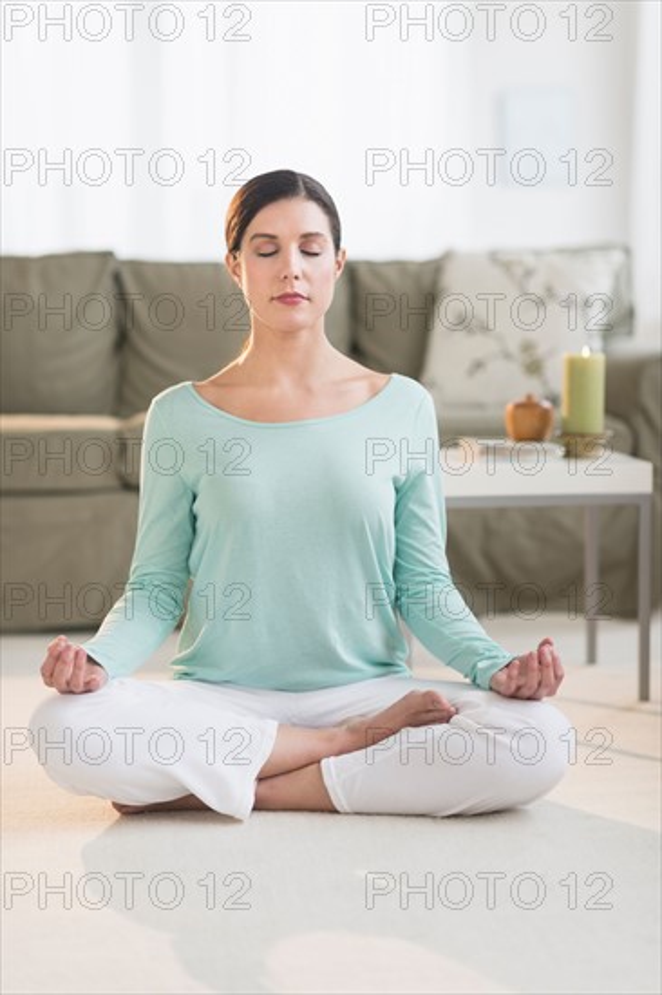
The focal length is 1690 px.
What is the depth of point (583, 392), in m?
3.02
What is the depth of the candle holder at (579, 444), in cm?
300.4
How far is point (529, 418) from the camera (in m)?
3.10
